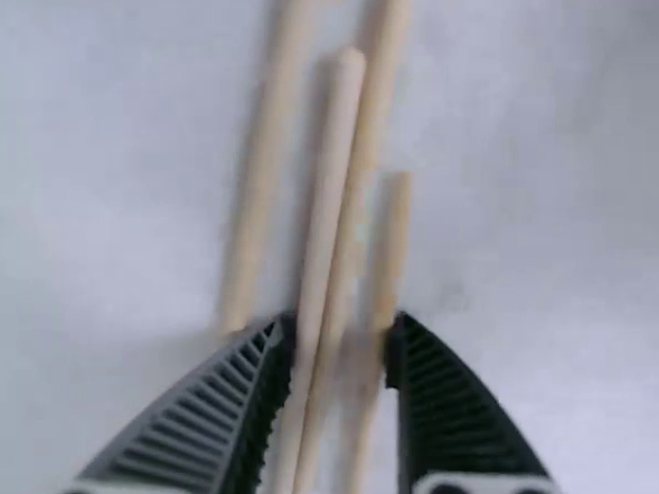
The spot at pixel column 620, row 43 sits 4 inches from the camera.
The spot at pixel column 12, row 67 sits 4 inches from the camera.
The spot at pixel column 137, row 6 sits 4 inches from the camera.
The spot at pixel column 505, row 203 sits 5 inches from the camera.
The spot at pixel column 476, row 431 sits 4 inches from the camera.
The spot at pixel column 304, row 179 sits 5 inches from the camera.
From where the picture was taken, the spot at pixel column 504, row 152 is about 4 inches away.
